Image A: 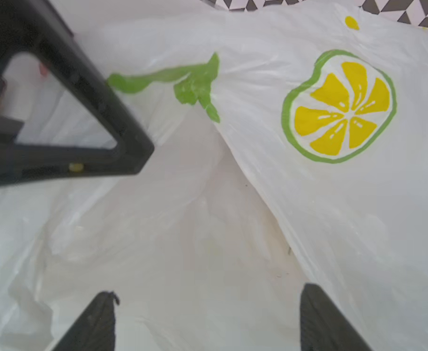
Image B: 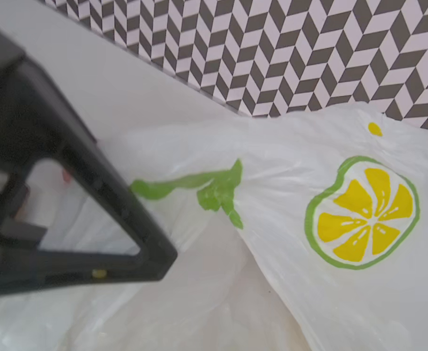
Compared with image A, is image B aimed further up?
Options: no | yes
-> yes
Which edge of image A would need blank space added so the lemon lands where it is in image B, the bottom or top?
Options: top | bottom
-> top
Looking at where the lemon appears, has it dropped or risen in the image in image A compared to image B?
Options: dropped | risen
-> risen
